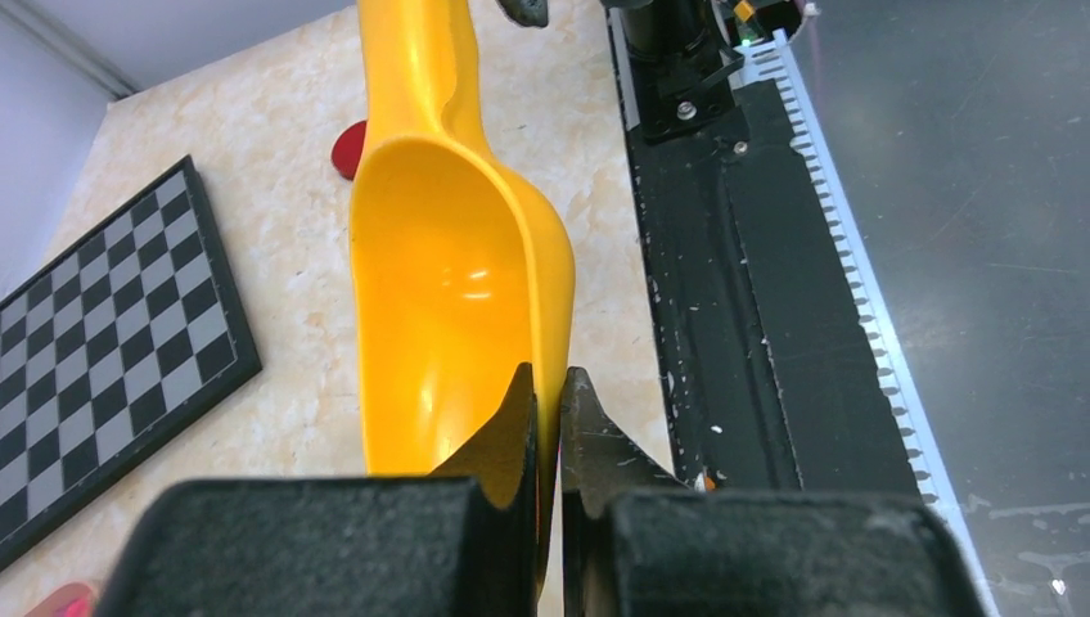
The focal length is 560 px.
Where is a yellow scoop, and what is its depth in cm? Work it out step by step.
Pixel: (463, 266)
Opposite edges: (355, 282), (573, 282)
Size in the image = 573 - 355 = 218 px
Real size ~ 6.1 cm
Distance = focal length * real size / size in the image = 560 * 6.1 / 218 = 15.7 cm
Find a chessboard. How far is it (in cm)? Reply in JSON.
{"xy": [126, 341], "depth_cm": 50.2}
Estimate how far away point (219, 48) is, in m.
0.765
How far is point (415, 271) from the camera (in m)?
0.161
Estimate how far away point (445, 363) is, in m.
0.165
